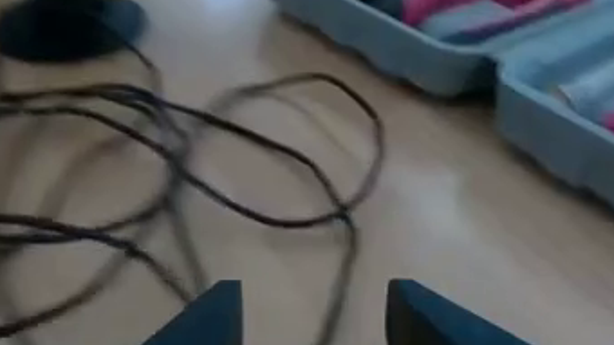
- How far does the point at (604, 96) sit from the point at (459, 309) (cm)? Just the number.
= 14.7
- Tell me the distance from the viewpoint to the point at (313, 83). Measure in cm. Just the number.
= 22.9
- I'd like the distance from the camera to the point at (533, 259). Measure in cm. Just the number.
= 16.7
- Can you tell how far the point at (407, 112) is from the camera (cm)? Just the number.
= 21.9
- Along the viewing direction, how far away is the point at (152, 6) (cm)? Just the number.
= 26.9
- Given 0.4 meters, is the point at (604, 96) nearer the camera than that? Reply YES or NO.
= YES
